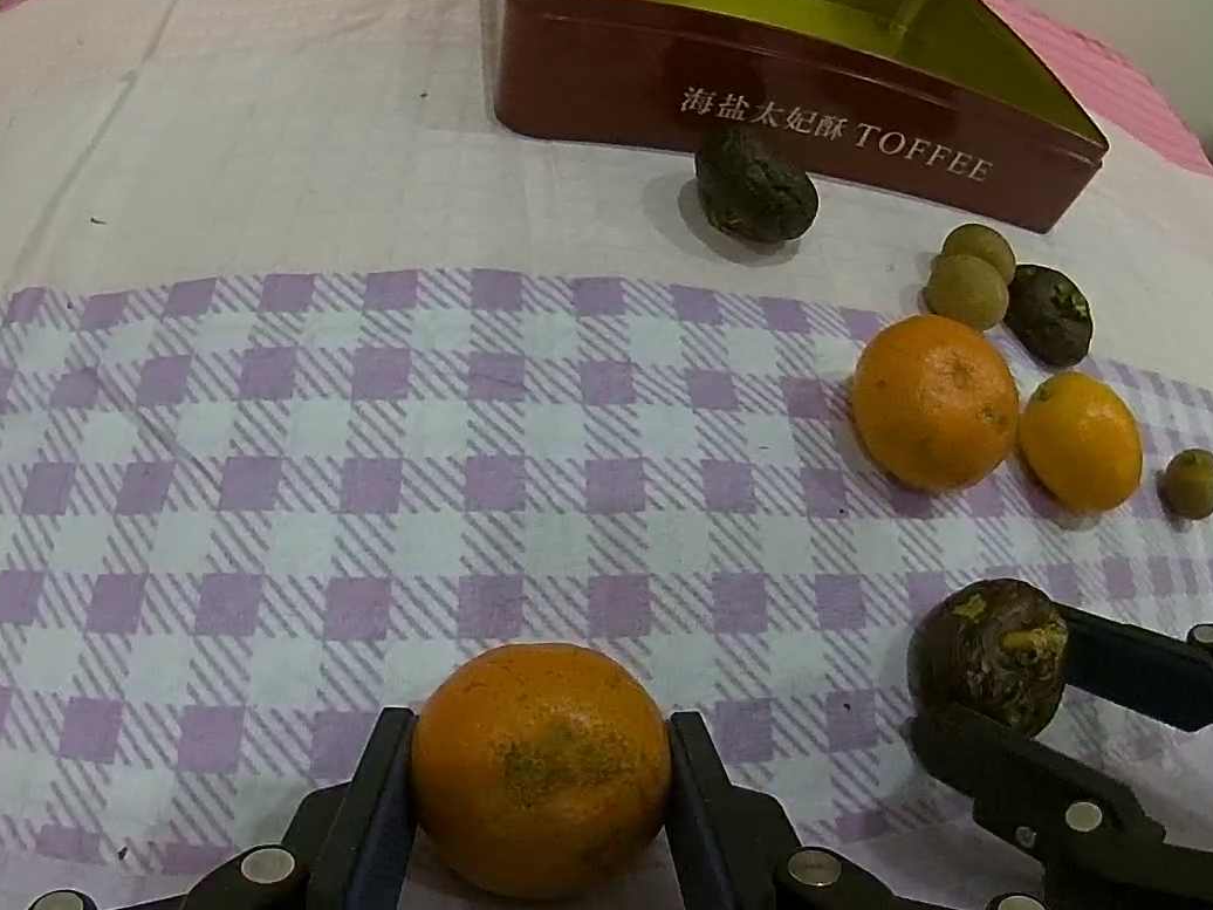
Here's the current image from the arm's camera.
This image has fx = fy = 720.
Side to side, the width of the orange @ <541, 771> is about 0.04 metres.
The red toffee tin @ <793, 101> sits 0.18 metres from the camera.
